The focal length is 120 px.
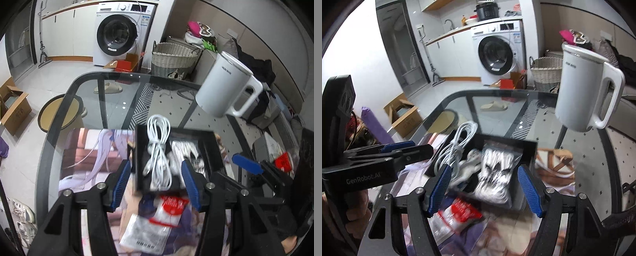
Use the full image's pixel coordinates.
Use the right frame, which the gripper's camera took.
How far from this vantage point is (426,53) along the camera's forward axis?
1677 millimetres

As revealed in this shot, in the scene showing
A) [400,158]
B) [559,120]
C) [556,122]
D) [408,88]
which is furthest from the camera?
[408,88]

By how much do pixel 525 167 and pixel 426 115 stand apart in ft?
4.808

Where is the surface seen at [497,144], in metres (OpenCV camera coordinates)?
(0.026, 0.017, 0.232)

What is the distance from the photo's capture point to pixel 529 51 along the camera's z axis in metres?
0.925

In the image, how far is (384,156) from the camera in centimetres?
8.6

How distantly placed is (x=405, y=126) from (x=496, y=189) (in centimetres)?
127.4

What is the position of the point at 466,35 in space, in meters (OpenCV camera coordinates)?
(-0.229, -1.304, 1.143)

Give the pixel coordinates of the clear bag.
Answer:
[496,173]

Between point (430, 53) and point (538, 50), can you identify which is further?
point (430, 53)

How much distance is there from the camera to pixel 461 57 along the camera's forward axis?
4.840ft

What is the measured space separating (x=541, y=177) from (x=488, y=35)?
1.373m

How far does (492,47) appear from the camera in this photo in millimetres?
1090

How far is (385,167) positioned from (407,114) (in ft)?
3.849

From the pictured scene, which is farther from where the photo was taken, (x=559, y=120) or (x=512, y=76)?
(x=512, y=76)

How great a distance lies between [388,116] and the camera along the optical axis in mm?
1111

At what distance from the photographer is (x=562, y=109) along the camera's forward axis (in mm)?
291

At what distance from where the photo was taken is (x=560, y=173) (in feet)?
0.696

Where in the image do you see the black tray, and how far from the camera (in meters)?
[528,147], 0.207 meters

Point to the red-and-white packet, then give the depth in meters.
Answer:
(457, 217), 0.175 meters
